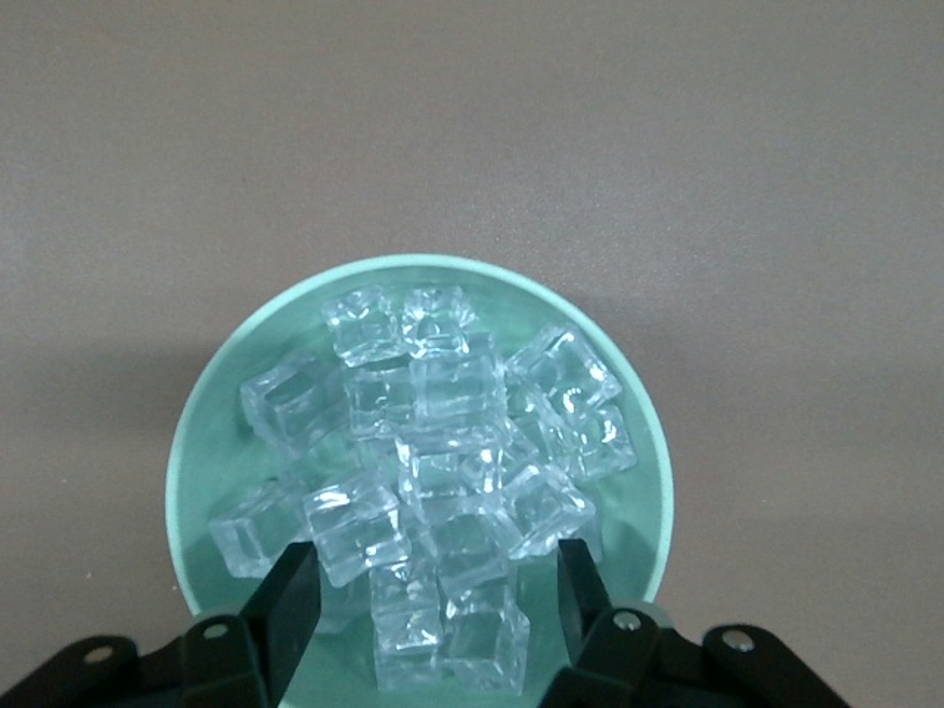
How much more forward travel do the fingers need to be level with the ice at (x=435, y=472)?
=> 9 millimeters.
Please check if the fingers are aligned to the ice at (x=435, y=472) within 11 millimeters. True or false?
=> False.
